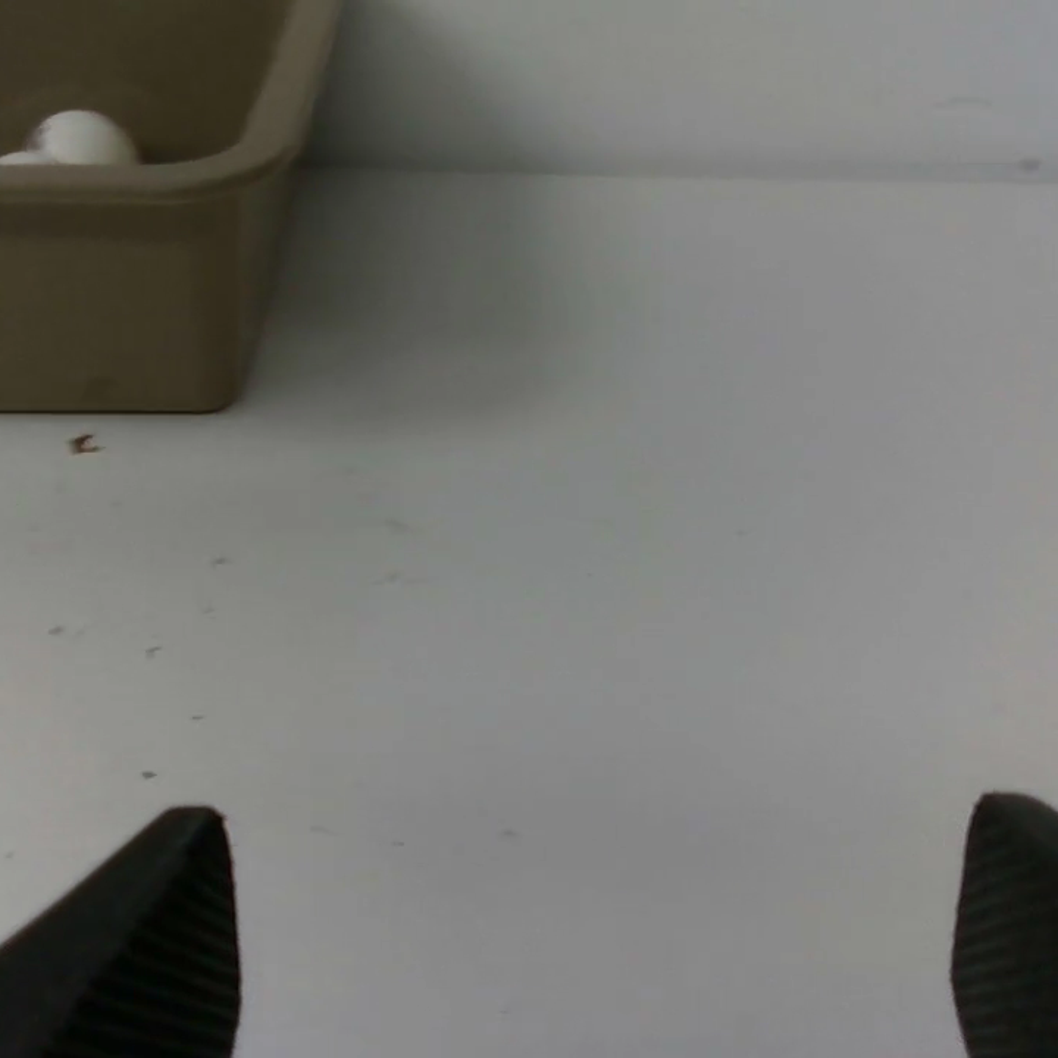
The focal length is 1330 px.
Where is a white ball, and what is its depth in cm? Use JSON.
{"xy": [81, 137], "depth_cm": 48.3}
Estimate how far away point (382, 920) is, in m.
0.28
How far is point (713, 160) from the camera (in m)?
0.57
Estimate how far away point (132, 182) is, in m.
0.34
